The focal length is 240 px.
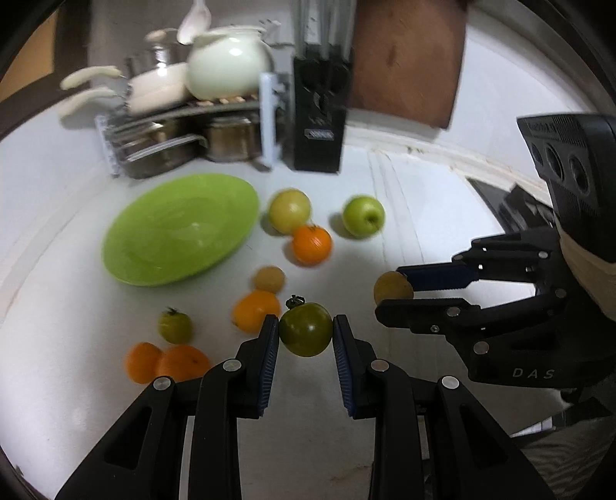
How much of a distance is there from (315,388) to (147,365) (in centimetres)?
12.8

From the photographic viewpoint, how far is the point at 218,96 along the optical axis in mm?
289

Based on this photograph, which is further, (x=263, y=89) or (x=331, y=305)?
(x=263, y=89)

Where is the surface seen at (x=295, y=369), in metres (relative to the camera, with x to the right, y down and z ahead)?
(-0.008, 0.082, 0.167)

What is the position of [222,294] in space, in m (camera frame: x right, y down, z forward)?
(-0.078, 0.031, 0.212)

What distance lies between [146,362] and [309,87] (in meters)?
0.378

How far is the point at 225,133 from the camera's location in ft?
1.199

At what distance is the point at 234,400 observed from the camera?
2.55 inches

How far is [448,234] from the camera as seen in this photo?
29.1cm

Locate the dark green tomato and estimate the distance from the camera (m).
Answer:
(305,329), 0.112 m

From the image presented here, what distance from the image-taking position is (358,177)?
38.4 centimetres

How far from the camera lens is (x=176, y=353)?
0.134 metres

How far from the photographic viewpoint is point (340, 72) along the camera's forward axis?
24.1cm

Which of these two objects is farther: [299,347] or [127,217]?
[127,217]

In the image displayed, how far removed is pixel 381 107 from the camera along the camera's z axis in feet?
1.351

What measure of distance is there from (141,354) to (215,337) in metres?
0.066

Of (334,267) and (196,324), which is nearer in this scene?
(196,324)

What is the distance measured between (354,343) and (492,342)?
2.40 inches
